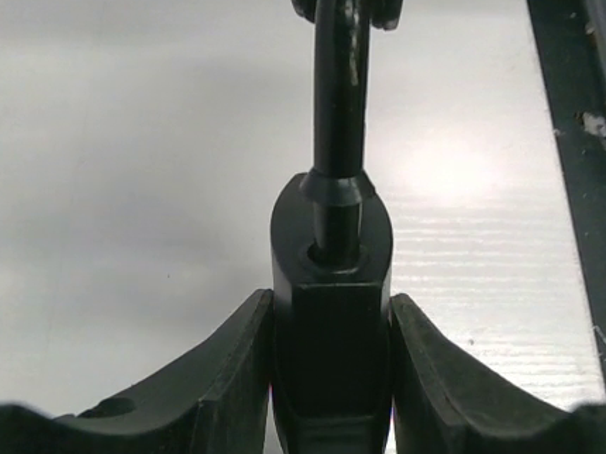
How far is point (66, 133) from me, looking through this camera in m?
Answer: 0.218 meters
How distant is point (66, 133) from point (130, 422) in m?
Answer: 0.177 meters
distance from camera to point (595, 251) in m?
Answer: 0.222 meters
